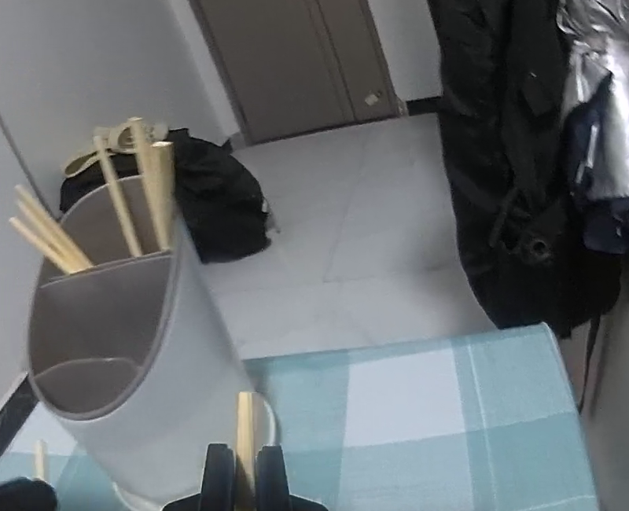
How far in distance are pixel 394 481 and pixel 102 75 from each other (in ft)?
5.975

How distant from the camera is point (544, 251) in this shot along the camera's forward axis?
38.3cm

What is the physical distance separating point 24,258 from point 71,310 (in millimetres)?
1143

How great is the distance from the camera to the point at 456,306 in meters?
1.039

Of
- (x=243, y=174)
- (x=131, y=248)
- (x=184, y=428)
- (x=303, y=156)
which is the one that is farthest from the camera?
(x=303, y=156)

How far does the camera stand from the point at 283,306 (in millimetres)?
1208

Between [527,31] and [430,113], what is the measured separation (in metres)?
2.137

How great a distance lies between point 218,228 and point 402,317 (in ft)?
2.023

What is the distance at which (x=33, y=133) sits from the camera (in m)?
1.273

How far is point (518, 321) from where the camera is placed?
0.452m

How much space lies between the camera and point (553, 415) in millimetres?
253

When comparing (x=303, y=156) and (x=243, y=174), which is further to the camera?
(x=303, y=156)

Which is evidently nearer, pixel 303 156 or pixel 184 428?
pixel 184 428

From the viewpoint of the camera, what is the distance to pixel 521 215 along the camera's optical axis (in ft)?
1.314

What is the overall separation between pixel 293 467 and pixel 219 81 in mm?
2492

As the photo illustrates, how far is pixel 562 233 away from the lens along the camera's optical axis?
37.2 centimetres

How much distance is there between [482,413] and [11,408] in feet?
3.926

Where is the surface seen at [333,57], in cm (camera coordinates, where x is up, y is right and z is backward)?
(101.3, 12.2, -234.0)

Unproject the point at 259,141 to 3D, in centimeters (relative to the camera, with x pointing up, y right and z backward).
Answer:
(64.3, -29.6, -267.1)

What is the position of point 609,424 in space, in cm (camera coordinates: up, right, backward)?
(-18.7, 37.4, -49.4)

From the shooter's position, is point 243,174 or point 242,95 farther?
point 242,95

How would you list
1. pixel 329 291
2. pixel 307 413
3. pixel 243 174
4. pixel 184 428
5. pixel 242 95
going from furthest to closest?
pixel 242 95 > pixel 243 174 > pixel 329 291 > pixel 307 413 > pixel 184 428

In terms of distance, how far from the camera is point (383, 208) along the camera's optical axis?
1.542 meters
